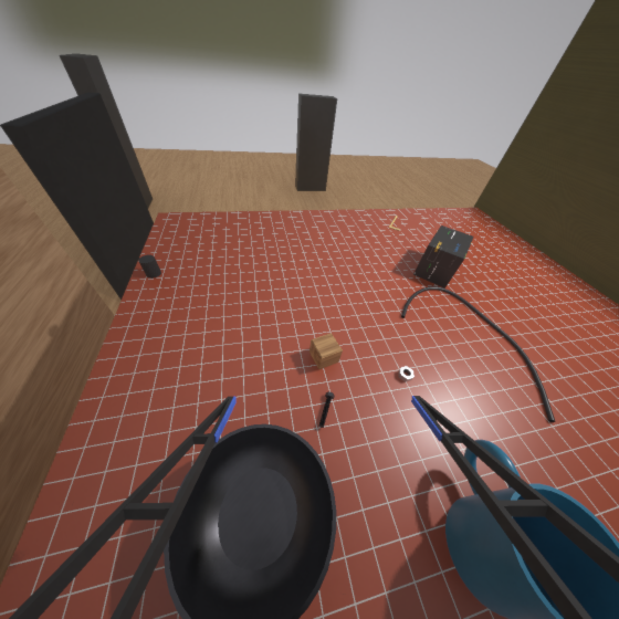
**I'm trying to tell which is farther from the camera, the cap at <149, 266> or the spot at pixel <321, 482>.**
The cap at <149, 266>

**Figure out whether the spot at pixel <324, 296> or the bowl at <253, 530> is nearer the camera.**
The bowl at <253, 530>

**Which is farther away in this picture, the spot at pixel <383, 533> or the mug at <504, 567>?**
The spot at pixel <383, 533>

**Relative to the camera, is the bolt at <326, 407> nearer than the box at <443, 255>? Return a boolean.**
True

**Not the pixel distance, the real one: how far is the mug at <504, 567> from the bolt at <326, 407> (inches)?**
6.5 inches

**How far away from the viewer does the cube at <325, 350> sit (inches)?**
11.5 inches

